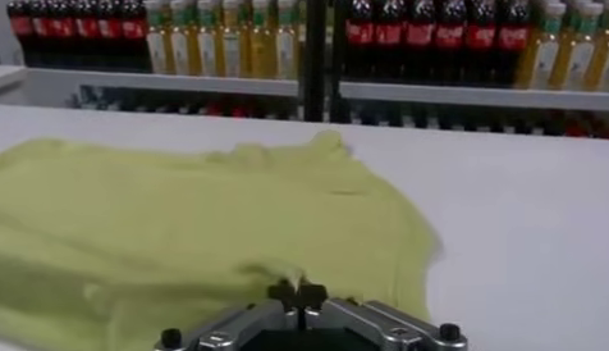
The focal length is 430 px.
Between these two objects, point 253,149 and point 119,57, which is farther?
point 119,57

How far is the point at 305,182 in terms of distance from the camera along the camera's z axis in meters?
0.477

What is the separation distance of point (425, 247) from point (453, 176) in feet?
0.509

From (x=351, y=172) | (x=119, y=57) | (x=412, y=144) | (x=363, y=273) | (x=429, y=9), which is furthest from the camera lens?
(x=119, y=57)

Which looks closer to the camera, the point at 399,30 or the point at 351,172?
the point at 351,172

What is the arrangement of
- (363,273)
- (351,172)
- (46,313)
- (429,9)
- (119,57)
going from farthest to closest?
(119,57) → (429,9) → (351,172) → (363,273) → (46,313)

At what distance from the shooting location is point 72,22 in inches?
46.70

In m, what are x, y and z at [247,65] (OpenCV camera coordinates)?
(-0.157, -0.297, 1.170)

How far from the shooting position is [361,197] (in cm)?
44.8

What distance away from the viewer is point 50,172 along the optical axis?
0.491 metres

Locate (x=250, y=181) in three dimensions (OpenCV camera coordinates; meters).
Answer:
(-0.062, 0.007, 0.477)

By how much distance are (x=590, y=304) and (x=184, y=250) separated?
0.321 meters

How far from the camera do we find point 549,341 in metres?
0.286

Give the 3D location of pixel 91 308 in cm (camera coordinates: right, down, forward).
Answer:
(-13.7, 8.5, 26.1)

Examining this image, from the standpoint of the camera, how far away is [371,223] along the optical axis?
40.8 cm

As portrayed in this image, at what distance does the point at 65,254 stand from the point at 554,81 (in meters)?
1.127

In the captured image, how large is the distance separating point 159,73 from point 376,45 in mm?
605

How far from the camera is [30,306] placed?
0.907 feet

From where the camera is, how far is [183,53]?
117.0 centimetres

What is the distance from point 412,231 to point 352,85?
0.750 m

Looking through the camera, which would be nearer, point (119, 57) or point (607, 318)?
point (607, 318)

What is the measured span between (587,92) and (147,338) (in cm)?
112.0

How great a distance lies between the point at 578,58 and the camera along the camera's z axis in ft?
3.356
